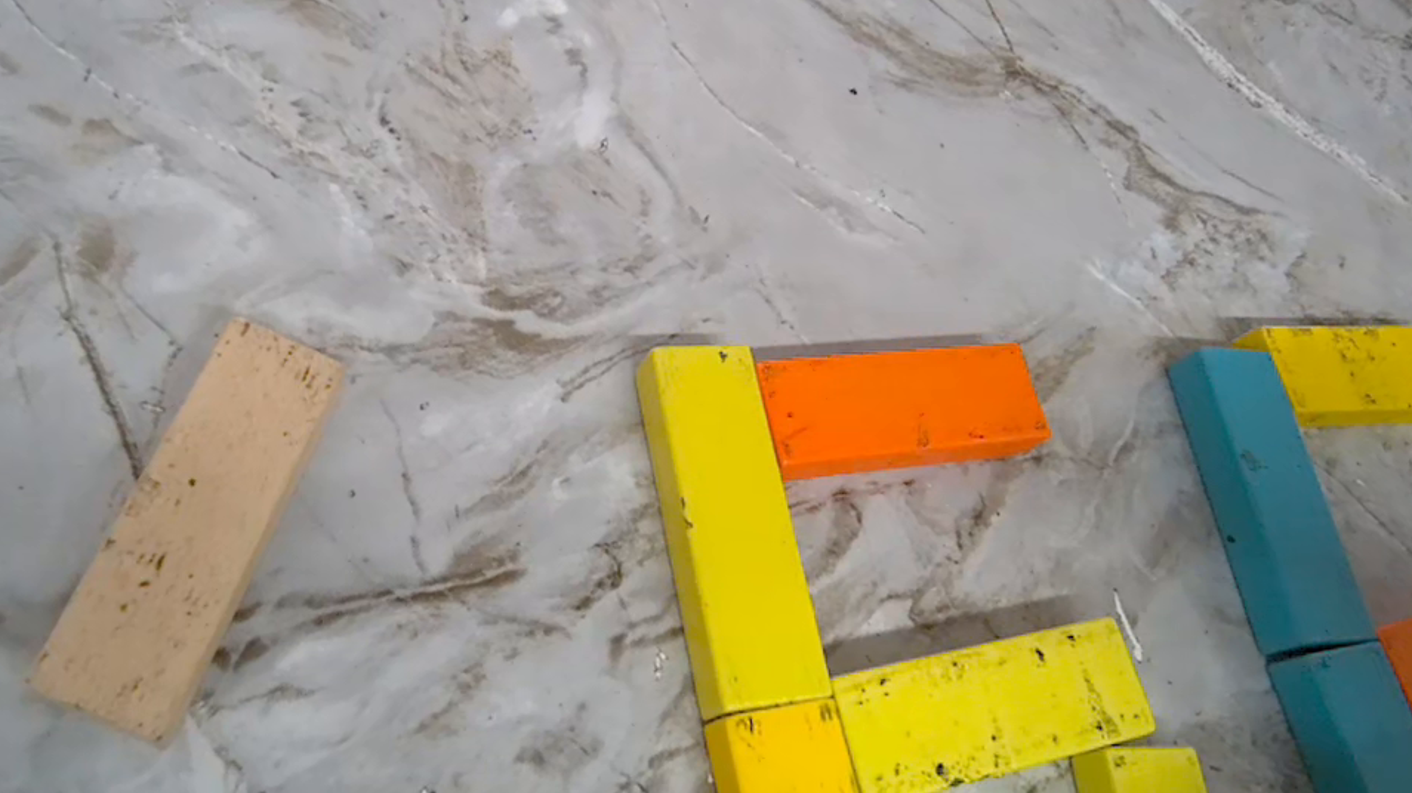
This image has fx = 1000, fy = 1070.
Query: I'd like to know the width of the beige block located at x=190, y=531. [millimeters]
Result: 30 mm
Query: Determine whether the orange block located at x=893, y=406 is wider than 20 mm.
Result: yes
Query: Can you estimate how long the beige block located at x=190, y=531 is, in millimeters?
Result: 87 mm
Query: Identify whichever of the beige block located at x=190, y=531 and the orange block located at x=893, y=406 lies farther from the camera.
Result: the orange block
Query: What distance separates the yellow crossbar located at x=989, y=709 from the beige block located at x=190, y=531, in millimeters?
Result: 195 mm
